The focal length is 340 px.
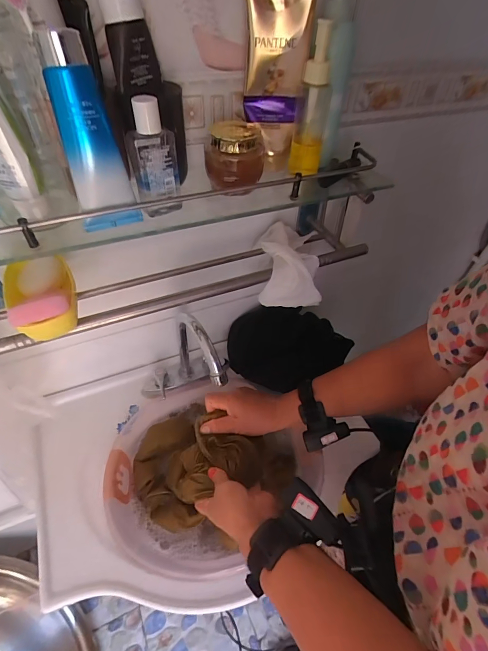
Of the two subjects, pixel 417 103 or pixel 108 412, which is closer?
pixel 417 103

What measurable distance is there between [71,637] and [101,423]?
710mm

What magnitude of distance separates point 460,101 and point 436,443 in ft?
1.894

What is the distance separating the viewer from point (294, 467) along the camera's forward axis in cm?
59.2

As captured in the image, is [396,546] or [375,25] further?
[375,25]

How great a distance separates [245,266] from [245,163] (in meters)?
0.176

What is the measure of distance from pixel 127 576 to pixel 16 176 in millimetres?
543

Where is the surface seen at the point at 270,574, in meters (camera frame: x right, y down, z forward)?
(0.025, 0.238, 0.313)

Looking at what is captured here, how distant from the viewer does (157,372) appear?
0.647 meters

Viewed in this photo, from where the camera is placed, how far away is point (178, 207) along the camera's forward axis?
395mm

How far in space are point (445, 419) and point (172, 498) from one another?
1.414 ft

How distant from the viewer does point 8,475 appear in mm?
498

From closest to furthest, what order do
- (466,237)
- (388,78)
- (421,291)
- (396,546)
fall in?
1. (396,546)
2. (388,78)
3. (466,237)
4. (421,291)

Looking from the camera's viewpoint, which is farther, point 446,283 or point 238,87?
point 446,283

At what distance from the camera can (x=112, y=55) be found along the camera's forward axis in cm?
34.8

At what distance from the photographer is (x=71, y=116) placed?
30.0cm

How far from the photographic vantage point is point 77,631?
0.882 metres

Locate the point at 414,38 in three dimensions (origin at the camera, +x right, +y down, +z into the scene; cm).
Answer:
(23.1, -38.8, 46.1)

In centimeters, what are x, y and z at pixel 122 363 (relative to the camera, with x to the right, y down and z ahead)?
(-24.7, 7.8, 68.4)

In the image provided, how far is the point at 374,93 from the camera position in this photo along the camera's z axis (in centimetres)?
49.7

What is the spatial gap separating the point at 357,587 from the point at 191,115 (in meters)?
0.548

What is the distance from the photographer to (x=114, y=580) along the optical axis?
0.487 metres

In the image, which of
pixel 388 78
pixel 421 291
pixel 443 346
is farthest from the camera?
pixel 421 291
